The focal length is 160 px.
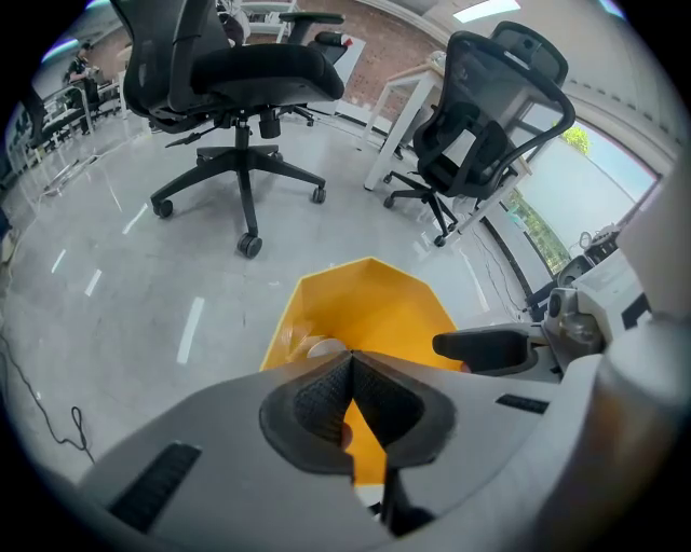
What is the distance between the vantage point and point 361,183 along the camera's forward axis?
96.6cm

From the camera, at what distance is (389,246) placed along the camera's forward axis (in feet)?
2.336

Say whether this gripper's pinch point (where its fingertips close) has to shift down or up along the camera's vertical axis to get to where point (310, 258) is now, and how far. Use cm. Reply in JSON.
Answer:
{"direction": "up", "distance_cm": 10.2}

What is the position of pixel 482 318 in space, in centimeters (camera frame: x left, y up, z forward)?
(-72.5, -24.8, 72.2)

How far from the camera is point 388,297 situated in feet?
0.813

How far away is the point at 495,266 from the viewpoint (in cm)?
125.6

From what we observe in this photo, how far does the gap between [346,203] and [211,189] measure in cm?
61.4

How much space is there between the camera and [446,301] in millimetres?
670

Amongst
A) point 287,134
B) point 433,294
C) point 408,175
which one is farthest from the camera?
point 408,175

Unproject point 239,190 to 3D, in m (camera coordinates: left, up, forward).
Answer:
(0.456, 0.347, 0.560)

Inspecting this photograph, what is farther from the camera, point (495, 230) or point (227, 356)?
point (495, 230)

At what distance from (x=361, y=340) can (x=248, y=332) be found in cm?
26.9

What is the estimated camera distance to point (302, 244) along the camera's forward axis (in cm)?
53.9

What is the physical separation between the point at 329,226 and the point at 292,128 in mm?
1419

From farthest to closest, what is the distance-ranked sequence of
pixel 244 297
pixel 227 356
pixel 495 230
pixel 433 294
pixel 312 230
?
1. pixel 495 230
2. pixel 312 230
3. pixel 244 297
4. pixel 227 356
5. pixel 433 294

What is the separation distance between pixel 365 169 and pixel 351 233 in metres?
0.818

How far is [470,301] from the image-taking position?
2.474ft

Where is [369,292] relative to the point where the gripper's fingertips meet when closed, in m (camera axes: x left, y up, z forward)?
(-0.025, 0.023, 0.136)

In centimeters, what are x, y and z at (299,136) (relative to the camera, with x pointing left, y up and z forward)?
(42.3, 118.6, 112.9)

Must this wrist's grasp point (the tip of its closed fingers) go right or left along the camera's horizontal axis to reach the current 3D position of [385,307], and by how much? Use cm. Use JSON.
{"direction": "right", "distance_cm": 5.6}

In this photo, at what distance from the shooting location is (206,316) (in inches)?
12.44

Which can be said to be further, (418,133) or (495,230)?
(495,230)

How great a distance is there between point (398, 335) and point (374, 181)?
92.3 centimetres

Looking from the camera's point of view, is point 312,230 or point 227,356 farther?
point 312,230

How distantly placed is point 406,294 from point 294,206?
1.917ft

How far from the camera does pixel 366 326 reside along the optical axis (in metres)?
0.326

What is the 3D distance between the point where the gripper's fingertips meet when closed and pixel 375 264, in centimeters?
11.3
